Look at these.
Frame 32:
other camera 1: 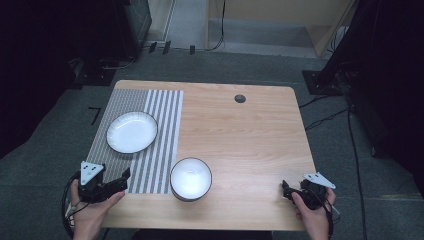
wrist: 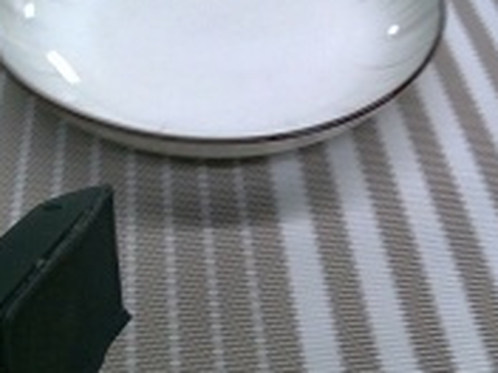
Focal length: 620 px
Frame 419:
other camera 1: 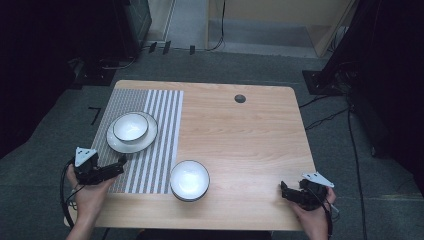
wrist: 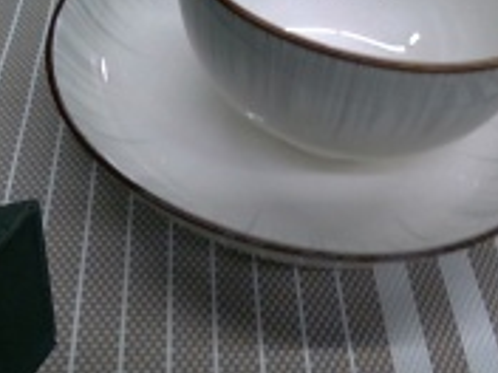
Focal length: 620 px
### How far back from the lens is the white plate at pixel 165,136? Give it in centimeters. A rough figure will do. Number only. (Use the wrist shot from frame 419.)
21

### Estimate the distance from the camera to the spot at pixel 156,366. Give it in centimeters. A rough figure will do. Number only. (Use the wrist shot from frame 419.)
17

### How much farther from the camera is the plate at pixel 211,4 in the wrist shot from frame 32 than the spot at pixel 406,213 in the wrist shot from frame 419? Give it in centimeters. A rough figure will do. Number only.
8

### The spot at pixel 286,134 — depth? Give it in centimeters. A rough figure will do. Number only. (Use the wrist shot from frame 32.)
20

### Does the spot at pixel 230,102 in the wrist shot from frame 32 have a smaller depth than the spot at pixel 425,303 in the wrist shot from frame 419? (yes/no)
no

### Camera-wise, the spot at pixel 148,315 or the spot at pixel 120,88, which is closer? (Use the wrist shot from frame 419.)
spot at pixel 148,315

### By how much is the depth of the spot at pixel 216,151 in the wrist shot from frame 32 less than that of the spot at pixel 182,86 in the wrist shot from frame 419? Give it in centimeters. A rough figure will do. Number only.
3

